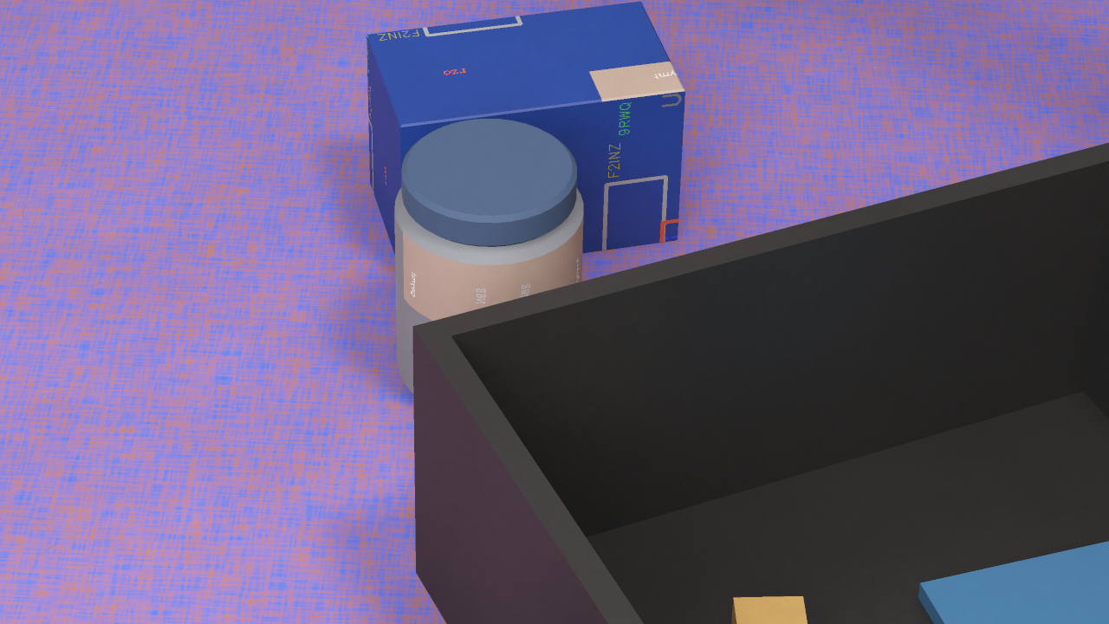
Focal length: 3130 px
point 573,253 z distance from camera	1.23 m
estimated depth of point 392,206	1.33 m
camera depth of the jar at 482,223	1.20 m
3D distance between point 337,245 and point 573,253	0.16 m
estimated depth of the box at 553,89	1.31 m
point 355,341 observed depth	1.30 m
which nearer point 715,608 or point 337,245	point 715,608
